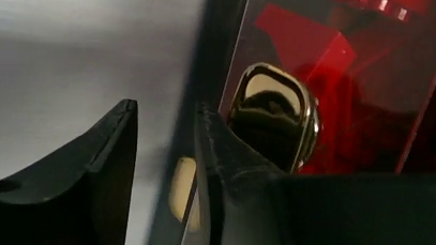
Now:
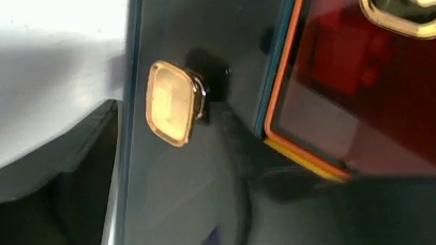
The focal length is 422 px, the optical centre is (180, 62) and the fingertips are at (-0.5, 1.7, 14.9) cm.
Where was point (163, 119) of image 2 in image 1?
[177, 206]
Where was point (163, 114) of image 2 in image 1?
[179, 201]
